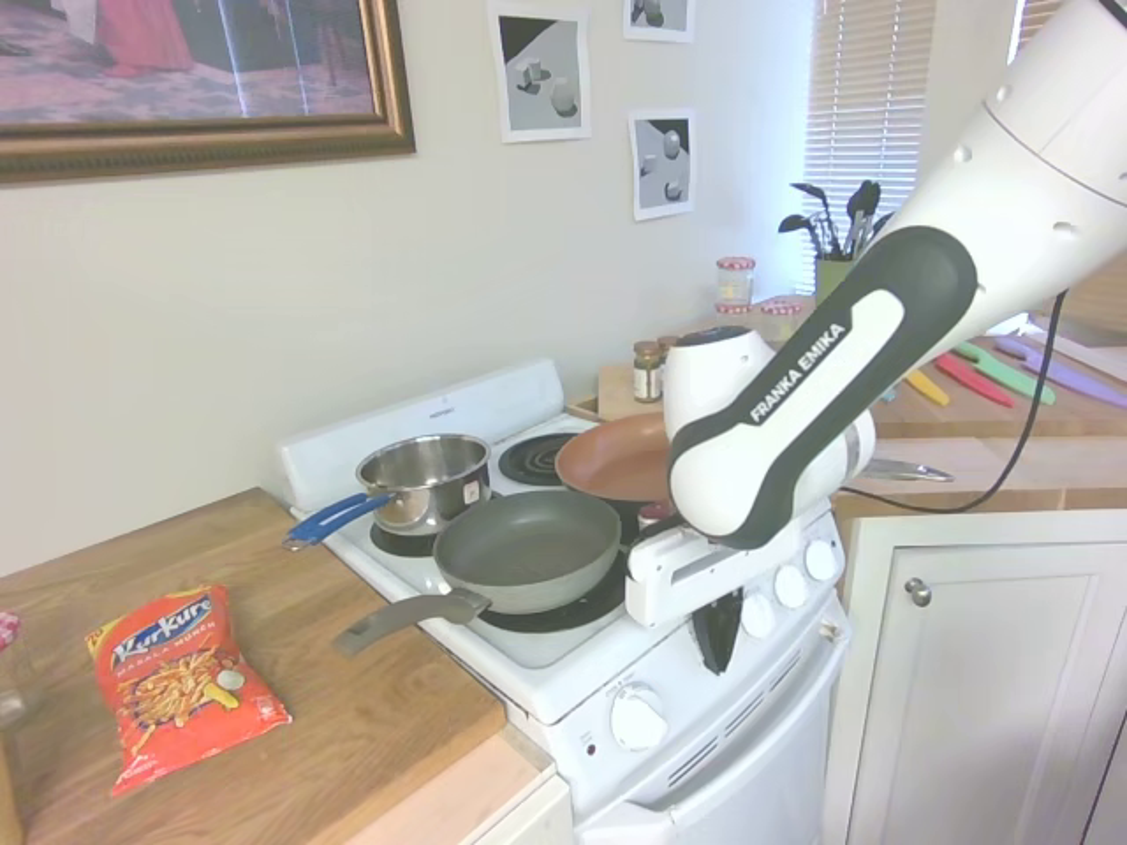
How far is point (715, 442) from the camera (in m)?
0.463
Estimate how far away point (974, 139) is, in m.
0.365
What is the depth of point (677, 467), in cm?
49.0
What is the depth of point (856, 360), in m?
0.391
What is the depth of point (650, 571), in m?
0.597
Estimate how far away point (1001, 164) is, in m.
0.350
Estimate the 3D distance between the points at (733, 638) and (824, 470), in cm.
27.5
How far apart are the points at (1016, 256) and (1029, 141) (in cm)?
5.5
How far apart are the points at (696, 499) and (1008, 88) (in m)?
0.289
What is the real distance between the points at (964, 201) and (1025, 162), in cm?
3.0
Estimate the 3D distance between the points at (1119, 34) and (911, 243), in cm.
11.5
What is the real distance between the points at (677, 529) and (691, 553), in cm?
2.5
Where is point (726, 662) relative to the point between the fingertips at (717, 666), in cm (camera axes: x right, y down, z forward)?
0.6, -0.8, -1.1
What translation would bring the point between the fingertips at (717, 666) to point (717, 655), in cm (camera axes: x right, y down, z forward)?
-0.5, -1.8, -2.2
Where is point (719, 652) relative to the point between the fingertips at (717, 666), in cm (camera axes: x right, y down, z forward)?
-0.3, -2.2, -2.2
